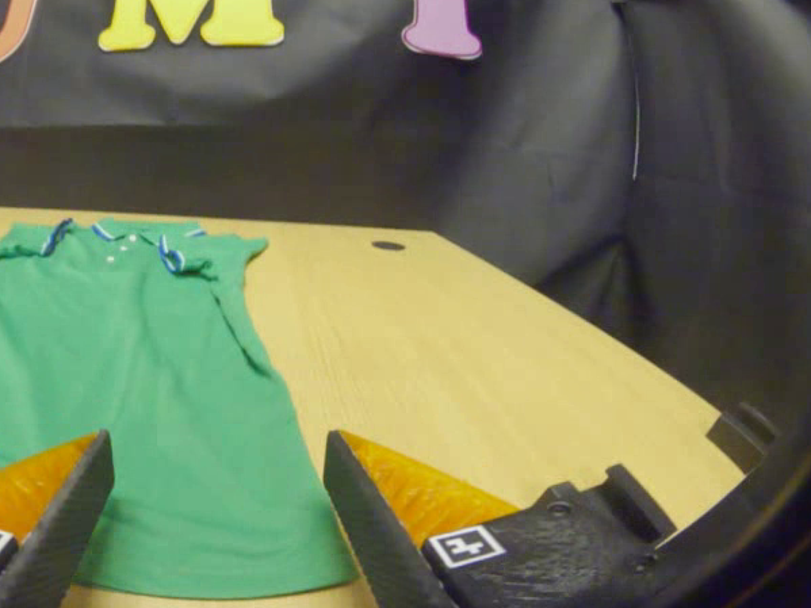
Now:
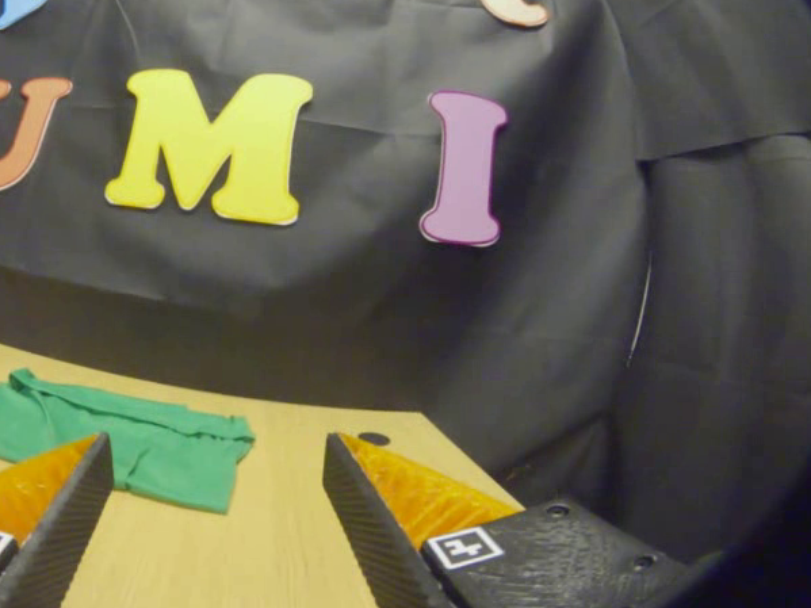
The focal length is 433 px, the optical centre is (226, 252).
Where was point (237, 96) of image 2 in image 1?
out of view
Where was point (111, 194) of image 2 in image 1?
[104, 42]
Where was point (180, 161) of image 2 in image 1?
[167, 5]
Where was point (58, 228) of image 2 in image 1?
[56, 82]
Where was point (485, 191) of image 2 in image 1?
[461, 11]
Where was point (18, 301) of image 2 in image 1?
[24, 159]
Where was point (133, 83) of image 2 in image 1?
out of view
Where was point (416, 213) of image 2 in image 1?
[397, 27]
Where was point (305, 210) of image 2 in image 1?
[290, 30]
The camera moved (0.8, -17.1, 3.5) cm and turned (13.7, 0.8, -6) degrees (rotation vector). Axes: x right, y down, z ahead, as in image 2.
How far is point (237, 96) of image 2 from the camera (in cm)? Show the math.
Same point in image 1: out of view, so can't triangulate
Estimated depth ≈ 74.4 cm
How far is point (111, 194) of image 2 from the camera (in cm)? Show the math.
Same point in image 1: (104, 42)
Lens distortion: too large to triangulate
Estimated depth ≈ 76.0 cm
